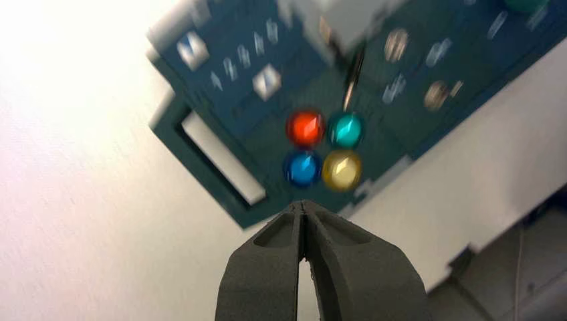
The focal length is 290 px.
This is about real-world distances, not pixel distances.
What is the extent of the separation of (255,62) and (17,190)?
1.040ft

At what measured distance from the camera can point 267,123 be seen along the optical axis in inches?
9.43

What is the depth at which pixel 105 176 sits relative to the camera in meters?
0.33

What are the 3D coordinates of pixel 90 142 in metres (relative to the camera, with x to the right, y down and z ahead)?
(-0.215, -0.023, 0.321)

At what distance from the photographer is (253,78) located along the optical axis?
9.20 inches

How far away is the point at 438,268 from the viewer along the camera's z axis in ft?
1.16

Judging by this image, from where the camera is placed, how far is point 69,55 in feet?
1.01

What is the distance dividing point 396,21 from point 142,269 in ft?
1.22

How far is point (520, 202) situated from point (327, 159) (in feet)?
0.89

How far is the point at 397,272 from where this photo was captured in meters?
0.07

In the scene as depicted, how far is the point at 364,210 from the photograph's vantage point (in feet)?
1.11

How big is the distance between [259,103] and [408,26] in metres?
0.14

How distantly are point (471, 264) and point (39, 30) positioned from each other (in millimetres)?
730

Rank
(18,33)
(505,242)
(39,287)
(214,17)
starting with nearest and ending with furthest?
(214,17)
(18,33)
(39,287)
(505,242)

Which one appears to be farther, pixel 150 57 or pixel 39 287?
pixel 39 287

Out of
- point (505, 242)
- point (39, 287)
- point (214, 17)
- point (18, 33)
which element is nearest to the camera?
point (214, 17)

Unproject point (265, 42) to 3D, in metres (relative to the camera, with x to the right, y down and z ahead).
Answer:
(-0.014, -0.096, 0.230)

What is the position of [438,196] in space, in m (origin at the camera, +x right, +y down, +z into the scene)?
(0.184, 0.040, 0.340)

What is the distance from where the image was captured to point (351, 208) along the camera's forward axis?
252 millimetres

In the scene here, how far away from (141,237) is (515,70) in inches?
16.04

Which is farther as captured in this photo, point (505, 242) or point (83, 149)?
point (505, 242)

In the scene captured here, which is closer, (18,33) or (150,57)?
(150,57)

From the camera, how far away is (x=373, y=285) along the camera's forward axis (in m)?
0.07
